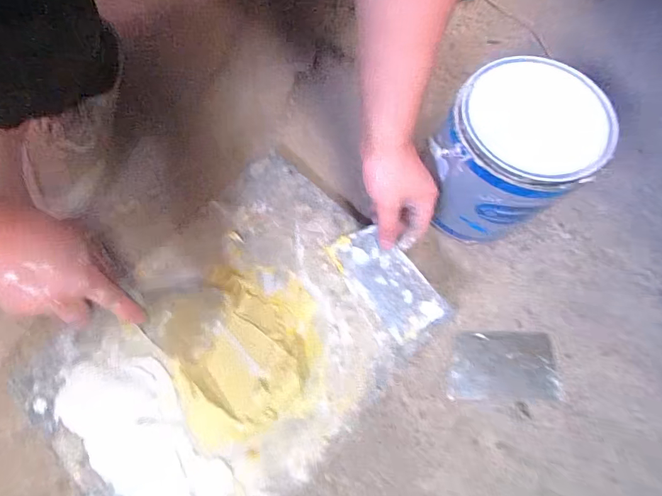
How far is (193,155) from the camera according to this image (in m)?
0.534

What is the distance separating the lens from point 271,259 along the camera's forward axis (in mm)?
503

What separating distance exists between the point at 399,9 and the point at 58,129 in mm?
402

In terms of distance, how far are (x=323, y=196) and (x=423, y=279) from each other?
0.554ft

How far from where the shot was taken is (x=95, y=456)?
1.416ft

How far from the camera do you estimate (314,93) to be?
1.937 ft

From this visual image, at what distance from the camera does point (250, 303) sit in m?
0.483

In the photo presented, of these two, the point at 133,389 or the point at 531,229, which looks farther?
the point at 531,229

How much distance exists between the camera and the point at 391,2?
0.327 meters

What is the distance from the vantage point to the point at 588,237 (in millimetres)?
565

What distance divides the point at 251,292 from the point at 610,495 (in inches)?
17.74

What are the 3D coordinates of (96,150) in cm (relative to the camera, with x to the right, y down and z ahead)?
(-29.8, -12.4, 47.2)

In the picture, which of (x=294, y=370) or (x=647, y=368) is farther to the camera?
(x=647, y=368)

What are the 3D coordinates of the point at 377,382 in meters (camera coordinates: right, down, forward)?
(0.051, 0.155, 0.480)

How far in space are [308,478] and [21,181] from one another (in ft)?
1.615

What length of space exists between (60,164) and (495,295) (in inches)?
22.44

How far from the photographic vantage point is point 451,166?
44.6 cm

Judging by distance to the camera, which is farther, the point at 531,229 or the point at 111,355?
the point at 531,229

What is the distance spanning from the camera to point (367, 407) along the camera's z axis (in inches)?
18.59

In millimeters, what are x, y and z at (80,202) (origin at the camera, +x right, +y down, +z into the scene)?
(-313, -57, 466)

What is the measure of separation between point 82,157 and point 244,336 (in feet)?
0.980
